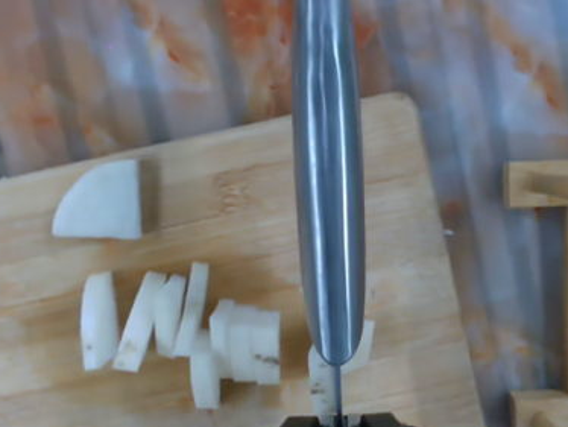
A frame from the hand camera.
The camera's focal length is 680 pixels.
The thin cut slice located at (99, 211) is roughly 3 cm across.
